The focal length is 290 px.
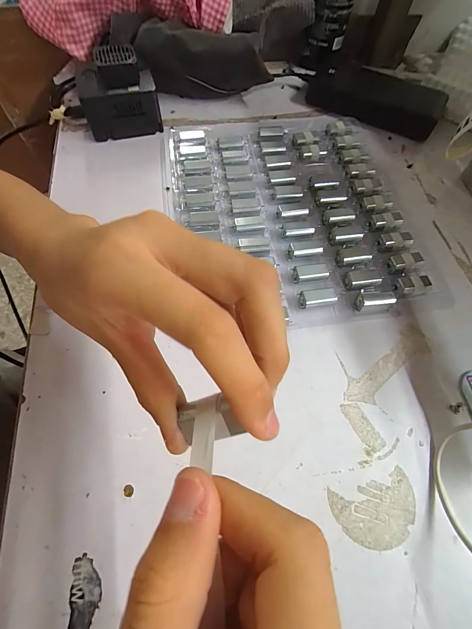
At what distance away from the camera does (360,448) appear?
7.76 inches

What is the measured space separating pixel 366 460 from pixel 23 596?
0.704 ft

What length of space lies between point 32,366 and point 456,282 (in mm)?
350

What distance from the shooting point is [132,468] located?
0.188 meters

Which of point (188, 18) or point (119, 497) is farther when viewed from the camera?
point (188, 18)

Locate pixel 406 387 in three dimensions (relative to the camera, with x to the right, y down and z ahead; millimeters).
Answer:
(128, 55, 218)

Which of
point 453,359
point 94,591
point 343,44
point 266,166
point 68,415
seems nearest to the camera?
point 94,591

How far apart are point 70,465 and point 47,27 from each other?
0.466 m

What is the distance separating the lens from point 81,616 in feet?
0.512

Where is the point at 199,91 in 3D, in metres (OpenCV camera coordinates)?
(-0.045, -0.271, 0.351)

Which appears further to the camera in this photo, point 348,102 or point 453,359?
point 348,102

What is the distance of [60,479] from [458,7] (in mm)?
721

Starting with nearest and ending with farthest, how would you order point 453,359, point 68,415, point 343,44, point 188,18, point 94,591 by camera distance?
point 94,591 → point 68,415 → point 453,359 → point 188,18 → point 343,44

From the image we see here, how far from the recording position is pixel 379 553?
17.2cm

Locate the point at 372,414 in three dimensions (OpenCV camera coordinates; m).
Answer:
(0.098, 0.071, 0.207)

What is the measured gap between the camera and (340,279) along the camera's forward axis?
0.816ft

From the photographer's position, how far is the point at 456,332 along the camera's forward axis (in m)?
0.230

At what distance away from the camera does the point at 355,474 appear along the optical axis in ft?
0.625

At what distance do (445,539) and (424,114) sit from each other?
416mm

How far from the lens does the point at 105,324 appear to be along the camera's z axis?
11.5cm

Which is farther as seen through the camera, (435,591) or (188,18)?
(188,18)

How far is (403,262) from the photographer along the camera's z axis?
25.0 centimetres

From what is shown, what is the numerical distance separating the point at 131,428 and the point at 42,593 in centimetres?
9.2
